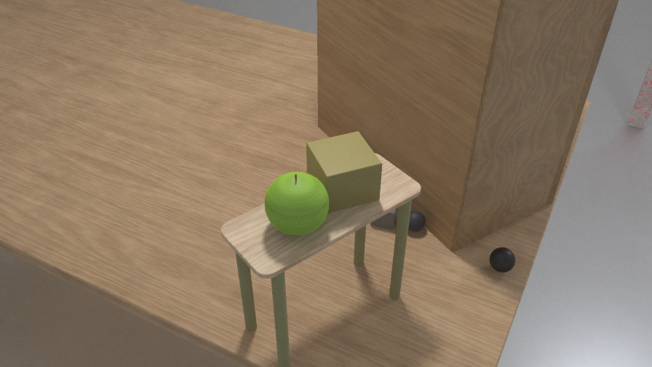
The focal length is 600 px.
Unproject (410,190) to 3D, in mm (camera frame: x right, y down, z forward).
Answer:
(119, 10, 852)

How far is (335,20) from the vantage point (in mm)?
1142

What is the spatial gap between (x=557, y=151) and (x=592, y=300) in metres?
0.902

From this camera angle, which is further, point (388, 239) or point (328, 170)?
point (388, 239)

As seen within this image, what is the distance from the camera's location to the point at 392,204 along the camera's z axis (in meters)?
0.830

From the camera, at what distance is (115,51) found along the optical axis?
1.638 meters

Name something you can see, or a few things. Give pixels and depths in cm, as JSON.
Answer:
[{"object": "ball", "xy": [502, 259], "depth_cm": 101.0}, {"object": "box", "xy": [346, 170], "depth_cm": 78.3}]

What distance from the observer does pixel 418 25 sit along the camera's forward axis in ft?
3.061

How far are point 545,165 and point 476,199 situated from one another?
16.2 cm

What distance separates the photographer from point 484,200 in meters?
1.029

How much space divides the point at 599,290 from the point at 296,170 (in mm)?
1102

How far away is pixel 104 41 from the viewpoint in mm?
1683

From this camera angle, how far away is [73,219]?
44.67 inches

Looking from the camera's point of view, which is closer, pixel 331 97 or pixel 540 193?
pixel 540 193

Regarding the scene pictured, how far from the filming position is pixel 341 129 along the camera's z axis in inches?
50.15

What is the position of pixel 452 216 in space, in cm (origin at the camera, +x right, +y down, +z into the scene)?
(21.6, 5.7, 103.3)

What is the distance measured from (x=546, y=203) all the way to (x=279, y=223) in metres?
0.642

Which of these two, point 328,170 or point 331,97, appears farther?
point 331,97
